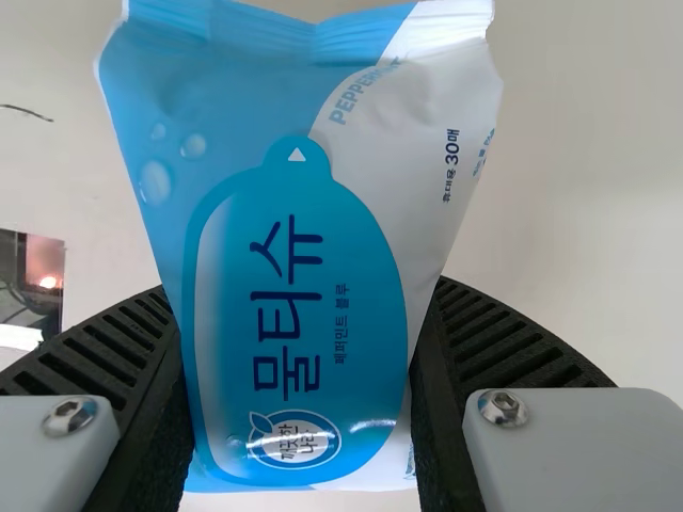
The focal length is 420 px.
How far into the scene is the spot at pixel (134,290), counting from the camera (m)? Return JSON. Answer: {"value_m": 0.200}
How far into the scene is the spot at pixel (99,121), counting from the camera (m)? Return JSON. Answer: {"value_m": 0.184}
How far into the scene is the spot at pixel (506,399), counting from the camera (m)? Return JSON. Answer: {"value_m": 0.063}
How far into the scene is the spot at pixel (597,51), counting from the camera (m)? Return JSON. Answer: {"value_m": 0.176}
